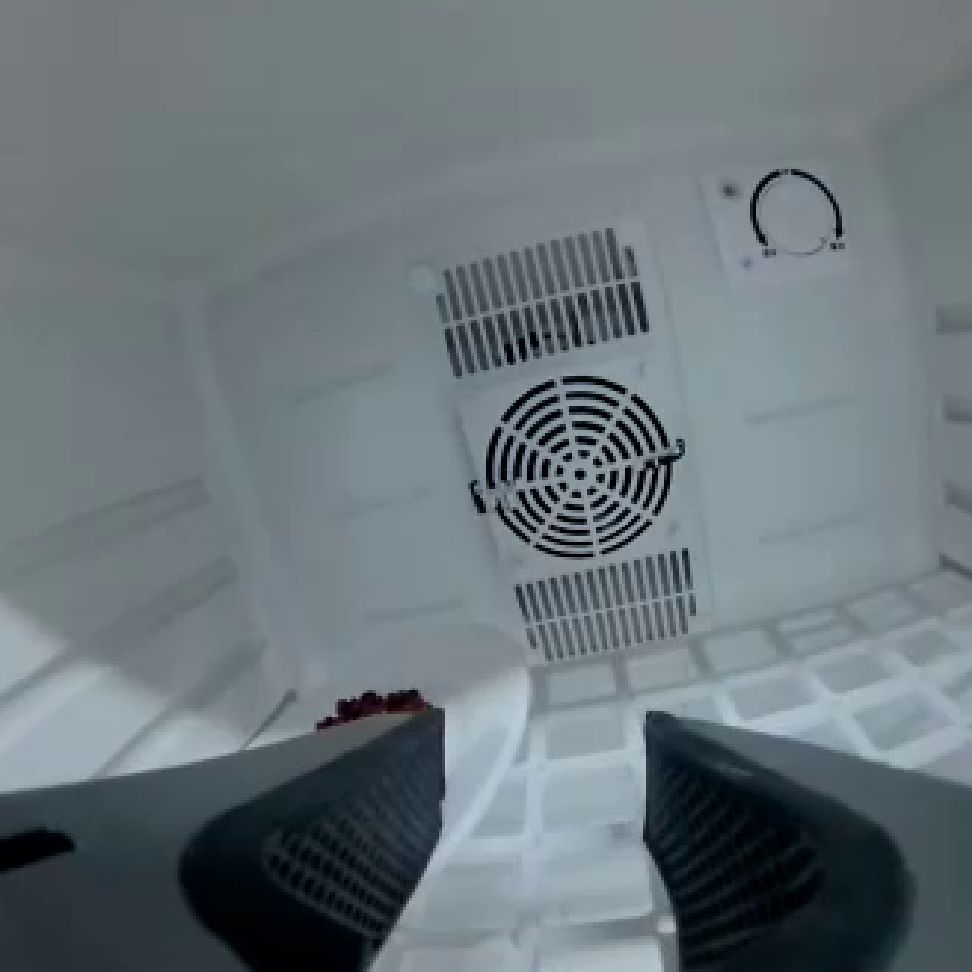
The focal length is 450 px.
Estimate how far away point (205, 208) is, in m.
0.124
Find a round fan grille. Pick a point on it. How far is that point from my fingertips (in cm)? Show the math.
Where the fingertips would meet: at (514, 703), depth ≈ 10.7 cm
Round fan grille: at (582, 460), depth ≈ 19.0 cm
Ahead = object depth − fingertip depth = 19.0 − 10.7 = 8.3 cm
Right of the fingertips ≈ 2.4 cm
Down from the fingertips ≈ -6.7 cm
Straight-line distance = √(ahead² + right² + down²) = √(8.3² + 2.4² + (-6.7)²) = 10.9 cm
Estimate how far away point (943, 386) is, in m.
0.159
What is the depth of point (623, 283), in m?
0.177
